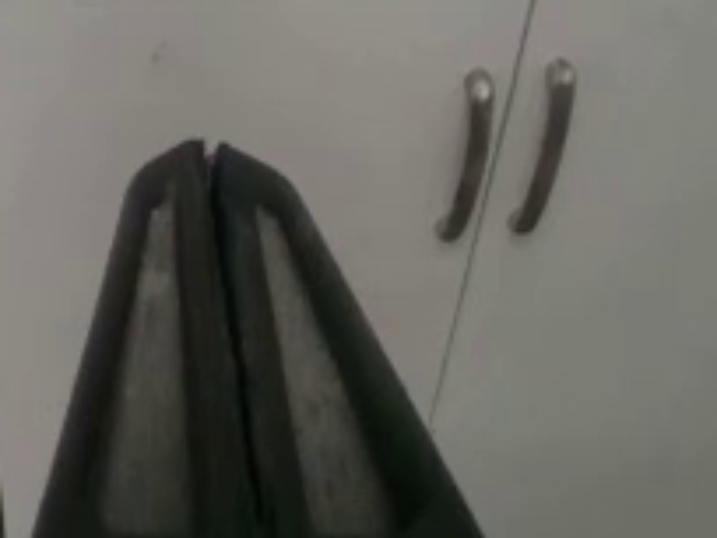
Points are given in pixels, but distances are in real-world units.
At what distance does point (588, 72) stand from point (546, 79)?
1.8cm

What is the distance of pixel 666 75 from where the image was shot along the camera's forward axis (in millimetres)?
517

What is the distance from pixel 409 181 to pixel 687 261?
0.532 ft

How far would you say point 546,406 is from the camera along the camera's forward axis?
64.4cm

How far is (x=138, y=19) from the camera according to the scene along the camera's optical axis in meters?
0.41

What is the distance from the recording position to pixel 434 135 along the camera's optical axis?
500 mm

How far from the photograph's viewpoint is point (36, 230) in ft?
1.51

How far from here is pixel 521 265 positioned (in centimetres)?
56.8

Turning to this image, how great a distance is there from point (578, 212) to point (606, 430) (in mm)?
165

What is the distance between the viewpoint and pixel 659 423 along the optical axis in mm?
678

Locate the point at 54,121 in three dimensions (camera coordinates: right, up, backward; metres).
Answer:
(-0.117, 0.057, -0.429)

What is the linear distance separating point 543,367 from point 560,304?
4.4 centimetres

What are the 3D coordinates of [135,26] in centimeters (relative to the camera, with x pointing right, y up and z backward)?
(-8.3, 9.0, -41.6)

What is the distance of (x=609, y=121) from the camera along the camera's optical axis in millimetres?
525

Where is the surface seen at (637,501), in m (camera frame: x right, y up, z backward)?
(0.158, -0.135, -0.723)

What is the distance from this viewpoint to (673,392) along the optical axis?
2.172 ft
